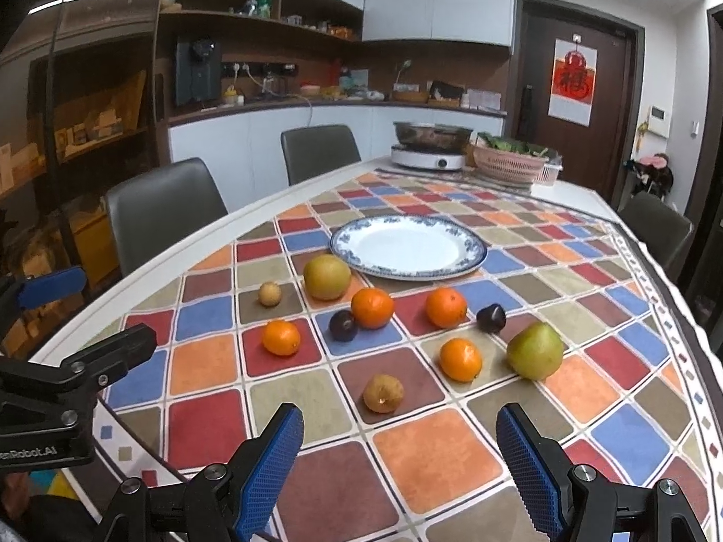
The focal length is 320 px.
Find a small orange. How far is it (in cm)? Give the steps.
Position in the image: (373, 307)
Opposite edges: (351, 308), (394, 308)
Apparent size = 394 - 351 = 43 px
Real size ≈ 3.9 cm
Depth = focal length * real size / apparent size = 320 * 3.9 / 43 = 29.0 cm
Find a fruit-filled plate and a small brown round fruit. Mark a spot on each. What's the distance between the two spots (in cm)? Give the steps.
Fruit-filled plate: at (384, 246), depth ≈ 44.8 cm
Small brown round fruit: at (384, 392), depth ≈ 21.8 cm
Difference across the image ≈ 15.4 cm
Depth difference = 44.8 - 21.8 = 23.0 cm
Distance = sqrt(difference across the image^2 + depth difference^2) = sqrt(15.4^2 + 23.0^2) = 27.7 cm
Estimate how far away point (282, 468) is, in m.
0.093
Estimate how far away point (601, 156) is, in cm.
187.9
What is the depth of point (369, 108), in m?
1.817
